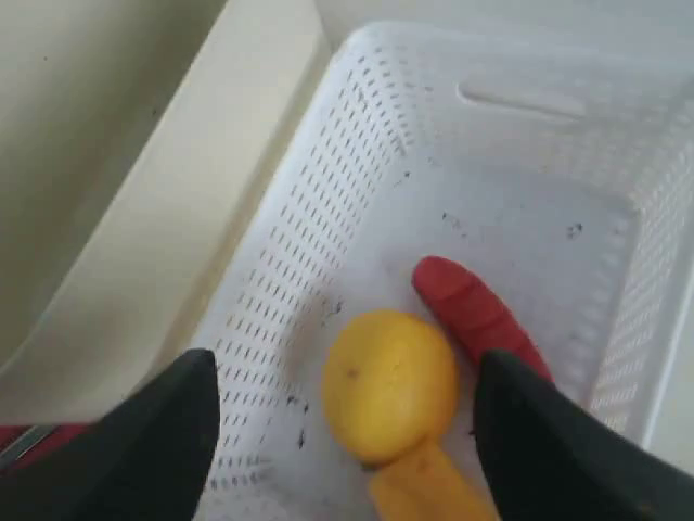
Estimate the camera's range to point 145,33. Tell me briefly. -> Roughly 13.3 in from the viewpoint.
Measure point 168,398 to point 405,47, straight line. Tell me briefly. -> My estimate is 7.3 in.
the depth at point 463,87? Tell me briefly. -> Depth: 9.3 in.
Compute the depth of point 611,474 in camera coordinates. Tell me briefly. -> 2.8 in or so.
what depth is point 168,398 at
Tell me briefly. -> Looks like 3.6 in.
